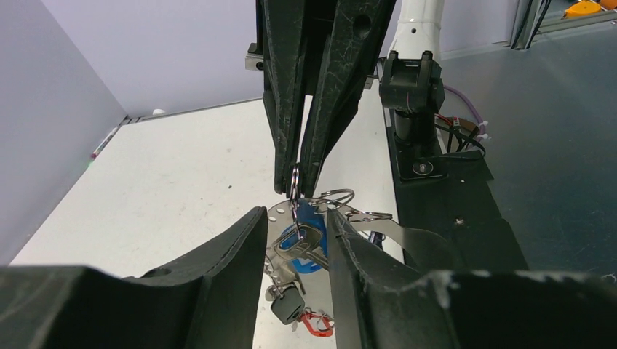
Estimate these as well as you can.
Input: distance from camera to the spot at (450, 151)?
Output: Roughly 51.1 centimeters.
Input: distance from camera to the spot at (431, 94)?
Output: Roughly 42.2 centimeters.
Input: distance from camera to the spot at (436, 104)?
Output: Roughly 43.3 centimeters.
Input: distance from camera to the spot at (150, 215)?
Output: Roughly 57.7 centimeters.
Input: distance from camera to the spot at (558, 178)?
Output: Roughly 42.4 centimeters.
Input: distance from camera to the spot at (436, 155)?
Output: Roughly 49.7 centimeters.
